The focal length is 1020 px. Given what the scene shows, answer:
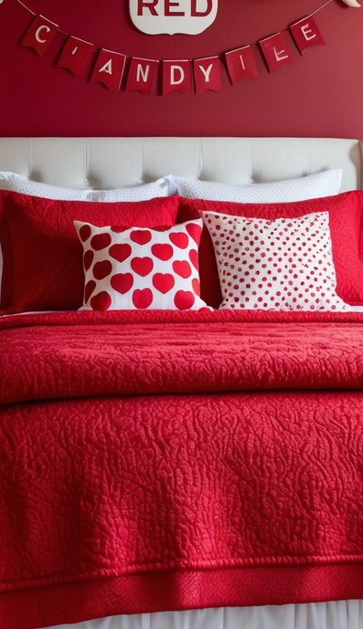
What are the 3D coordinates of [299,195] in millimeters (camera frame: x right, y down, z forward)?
(435, -439, 3738)

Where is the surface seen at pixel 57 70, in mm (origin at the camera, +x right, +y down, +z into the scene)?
(-479, -941, 3910)

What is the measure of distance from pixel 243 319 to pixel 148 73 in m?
1.56

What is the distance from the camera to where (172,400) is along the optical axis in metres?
2.02

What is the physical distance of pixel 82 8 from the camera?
3.89 metres

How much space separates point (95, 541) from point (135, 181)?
215cm

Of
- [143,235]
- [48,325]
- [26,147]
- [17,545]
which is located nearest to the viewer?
[17,545]

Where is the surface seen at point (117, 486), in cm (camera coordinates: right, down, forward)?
(-12, 32, 193)

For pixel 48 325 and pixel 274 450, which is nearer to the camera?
pixel 274 450

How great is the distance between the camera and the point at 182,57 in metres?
3.95

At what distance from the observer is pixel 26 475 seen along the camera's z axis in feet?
6.30

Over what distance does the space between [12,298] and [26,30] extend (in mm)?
1144

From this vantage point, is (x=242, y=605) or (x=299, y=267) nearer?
(x=242, y=605)

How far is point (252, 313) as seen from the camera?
2775 mm

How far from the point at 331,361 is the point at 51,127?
2159 millimetres

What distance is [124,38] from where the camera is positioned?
3.92 m

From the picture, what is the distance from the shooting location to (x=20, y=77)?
3.90 m

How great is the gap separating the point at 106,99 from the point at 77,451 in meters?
2.27

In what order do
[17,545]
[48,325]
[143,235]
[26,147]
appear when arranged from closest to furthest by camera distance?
1. [17,545]
2. [48,325]
3. [143,235]
4. [26,147]

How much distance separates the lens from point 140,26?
390 centimetres

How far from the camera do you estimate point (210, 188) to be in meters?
3.70

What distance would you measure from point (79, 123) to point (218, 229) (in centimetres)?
86
